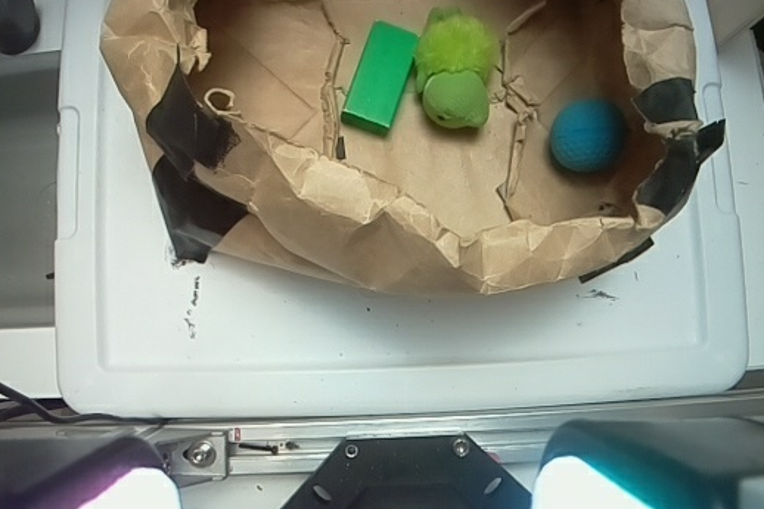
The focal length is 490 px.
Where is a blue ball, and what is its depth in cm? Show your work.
Pixel: (589, 132)
Edges: (550, 135), (624, 135)
Apparent size = 624 - 550 = 74 px
Real size ~ 3.8 cm
Distance = focal length * real size / apparent size = 490 * 3.8 / 74 = 25.2 cm
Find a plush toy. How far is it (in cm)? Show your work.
Pixel: (457, 50)
Edges: (445, 126), (462, 12)
Apparent size = sqrt((462 - 445)**2 + (126 - 12)**2) = 115 px
Real size ~ 6.3 cm
Distance = focal length * real size / apparent size = 490 * 6.3 / 115 = 26.8 cm
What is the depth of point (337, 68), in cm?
29.4
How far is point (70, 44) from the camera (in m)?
0.292
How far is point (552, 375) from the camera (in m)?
0.279
